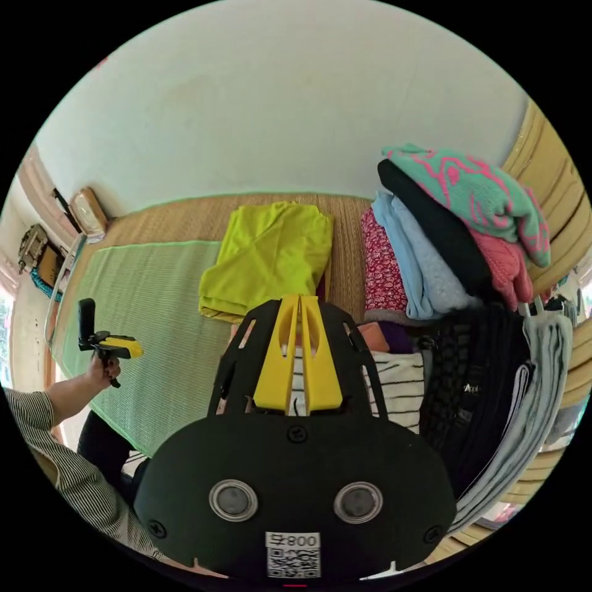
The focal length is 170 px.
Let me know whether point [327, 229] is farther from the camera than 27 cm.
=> Yes.
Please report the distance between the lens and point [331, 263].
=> 51.1 cm.
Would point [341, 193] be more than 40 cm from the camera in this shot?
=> Yes.
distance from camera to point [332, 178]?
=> 56.1 cm.
